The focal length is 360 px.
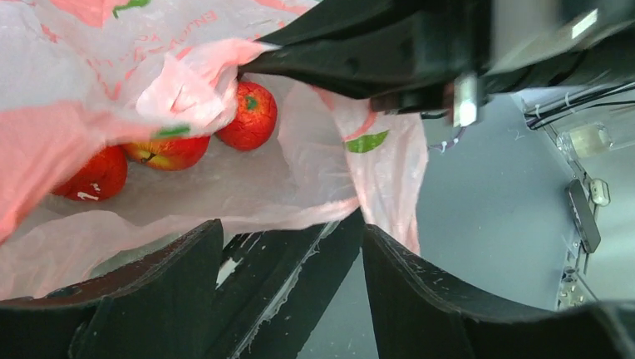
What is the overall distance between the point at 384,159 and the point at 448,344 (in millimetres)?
176

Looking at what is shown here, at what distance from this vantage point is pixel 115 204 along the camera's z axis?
1.013 ft

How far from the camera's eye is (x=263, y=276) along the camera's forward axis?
36.2 cm

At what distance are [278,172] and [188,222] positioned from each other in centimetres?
11.6

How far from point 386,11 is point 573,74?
0.098 meters

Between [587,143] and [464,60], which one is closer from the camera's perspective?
[464,60]

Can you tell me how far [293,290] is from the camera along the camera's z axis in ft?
1.221

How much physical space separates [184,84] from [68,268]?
0.216 m

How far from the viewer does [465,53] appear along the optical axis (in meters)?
0.130

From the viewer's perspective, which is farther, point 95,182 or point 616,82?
point 95,182

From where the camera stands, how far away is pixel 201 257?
11.9 cm

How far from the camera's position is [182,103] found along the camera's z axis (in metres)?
0.161

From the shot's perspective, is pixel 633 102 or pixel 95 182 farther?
pixel 633 102

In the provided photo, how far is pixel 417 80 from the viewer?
13.5cm

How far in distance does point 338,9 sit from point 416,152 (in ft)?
0.365

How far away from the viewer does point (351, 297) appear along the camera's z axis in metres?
0.409

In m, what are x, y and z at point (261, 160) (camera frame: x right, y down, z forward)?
(-0.063, -0.021, 0.398)

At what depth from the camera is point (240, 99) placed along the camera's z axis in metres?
0.338

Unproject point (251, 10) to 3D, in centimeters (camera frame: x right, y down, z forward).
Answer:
(-4.3, -11.0, 23.3)

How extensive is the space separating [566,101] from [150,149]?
0.764 metres

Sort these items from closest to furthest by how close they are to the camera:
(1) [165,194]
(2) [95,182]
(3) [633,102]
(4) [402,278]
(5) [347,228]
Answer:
(4) [402,278]
(2) [95,182]
(1) [165,194]
(5) [347,228]
(3) [633,102]

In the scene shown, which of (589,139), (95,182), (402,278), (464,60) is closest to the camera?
(402,278)

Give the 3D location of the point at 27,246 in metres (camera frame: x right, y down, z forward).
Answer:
(-0.225, 0.052, 0.268)
